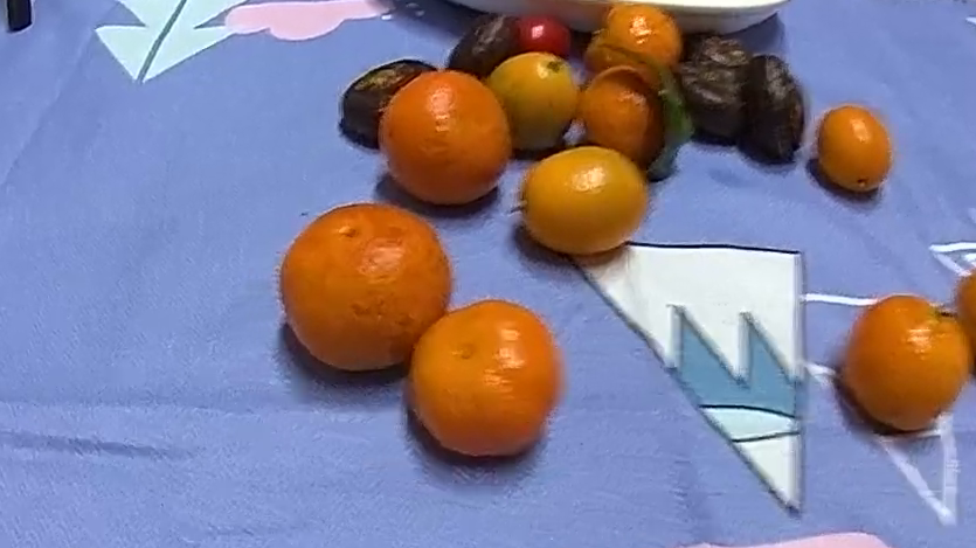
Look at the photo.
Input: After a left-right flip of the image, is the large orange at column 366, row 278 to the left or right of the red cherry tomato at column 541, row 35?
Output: Right.
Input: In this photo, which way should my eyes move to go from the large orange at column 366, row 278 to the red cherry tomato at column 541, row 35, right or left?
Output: Right.
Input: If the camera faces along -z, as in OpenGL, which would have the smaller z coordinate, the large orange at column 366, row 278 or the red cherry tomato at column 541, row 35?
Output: The red cherry tomato.
